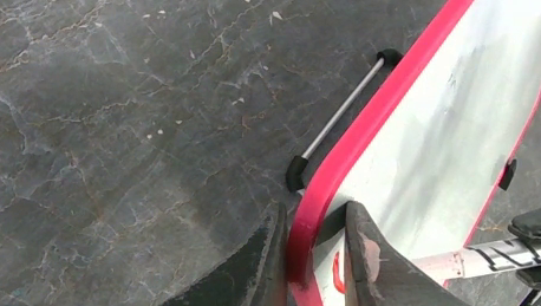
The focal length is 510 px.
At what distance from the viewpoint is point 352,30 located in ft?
1.334

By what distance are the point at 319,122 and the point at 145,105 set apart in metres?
0.127

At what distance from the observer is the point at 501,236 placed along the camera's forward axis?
461mm

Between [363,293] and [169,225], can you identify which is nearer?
[363,293]

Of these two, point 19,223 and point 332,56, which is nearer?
point 19,223

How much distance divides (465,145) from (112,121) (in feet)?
0.654

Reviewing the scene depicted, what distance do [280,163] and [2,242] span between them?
17.1cm

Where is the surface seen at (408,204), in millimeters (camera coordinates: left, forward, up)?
(-53, 192, -20)

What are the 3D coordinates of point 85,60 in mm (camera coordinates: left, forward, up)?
(106, 306, 53)

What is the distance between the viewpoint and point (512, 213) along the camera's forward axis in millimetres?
473

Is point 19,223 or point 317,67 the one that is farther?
point 317,67

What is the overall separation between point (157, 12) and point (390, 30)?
0.199 metres

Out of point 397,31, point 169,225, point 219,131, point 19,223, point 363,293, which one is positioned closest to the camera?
point 363,293

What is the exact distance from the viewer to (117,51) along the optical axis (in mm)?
316

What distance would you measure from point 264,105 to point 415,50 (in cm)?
21.2

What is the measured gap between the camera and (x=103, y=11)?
1.034 feet

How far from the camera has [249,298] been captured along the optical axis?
82mm

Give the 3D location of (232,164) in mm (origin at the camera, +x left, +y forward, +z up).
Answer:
(24, 342, -8)

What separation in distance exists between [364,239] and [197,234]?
227mm

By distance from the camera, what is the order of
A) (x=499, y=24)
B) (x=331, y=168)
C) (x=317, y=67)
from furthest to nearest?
(x=317, y=67)
(x=499, y=24)
(x=331, y=168)

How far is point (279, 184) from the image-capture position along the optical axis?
0.356 m

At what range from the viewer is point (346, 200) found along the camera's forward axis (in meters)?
0.140

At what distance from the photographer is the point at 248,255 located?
0.337 feet
